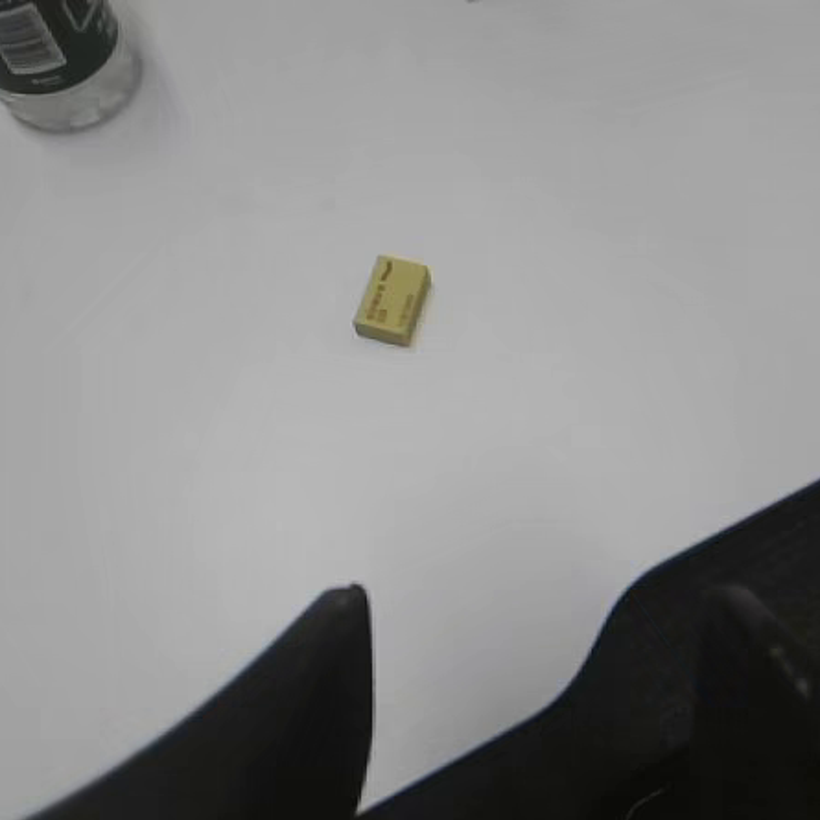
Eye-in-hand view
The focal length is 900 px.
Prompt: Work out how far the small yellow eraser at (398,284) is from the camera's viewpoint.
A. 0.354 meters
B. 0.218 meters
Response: A

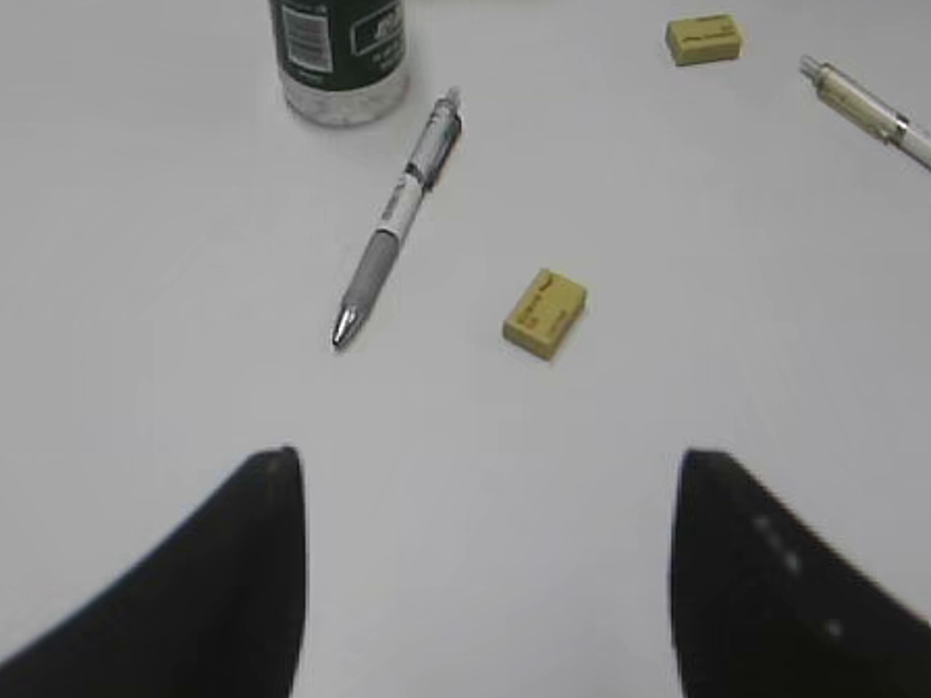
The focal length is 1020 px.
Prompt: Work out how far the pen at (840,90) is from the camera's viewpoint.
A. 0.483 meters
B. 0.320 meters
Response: A

